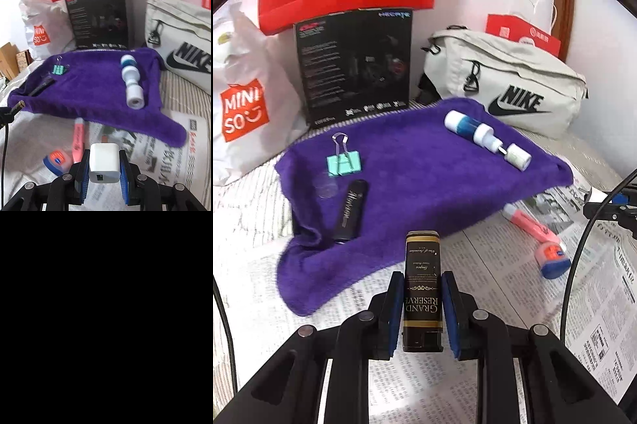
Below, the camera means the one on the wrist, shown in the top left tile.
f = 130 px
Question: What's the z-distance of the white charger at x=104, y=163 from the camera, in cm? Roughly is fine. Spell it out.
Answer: Ten centimetres.

